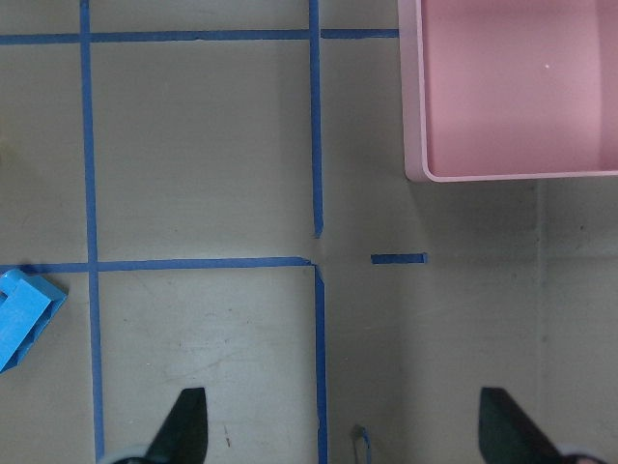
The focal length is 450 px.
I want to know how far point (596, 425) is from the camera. Around 49.0 cm.
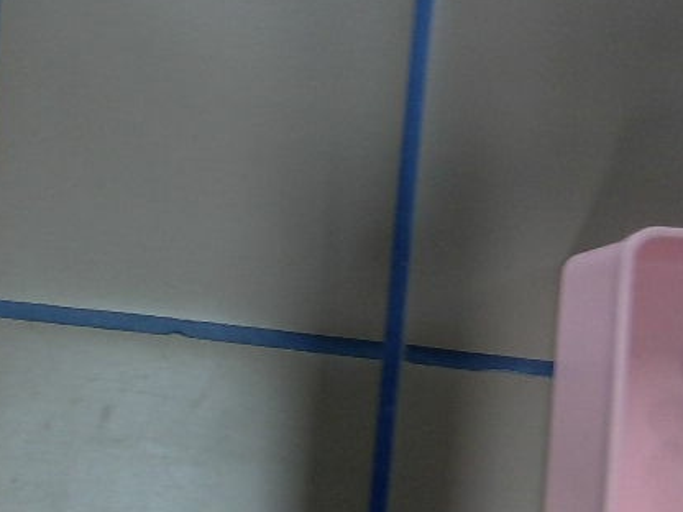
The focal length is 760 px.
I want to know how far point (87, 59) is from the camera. Around 42.6 cm.
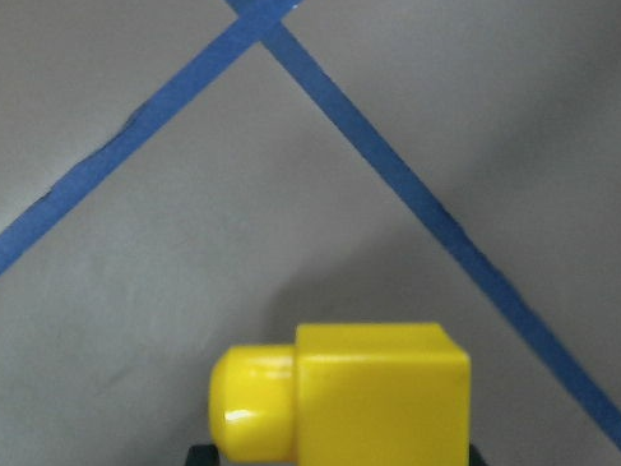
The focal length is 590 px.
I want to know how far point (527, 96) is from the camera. Around 24.5 cm.
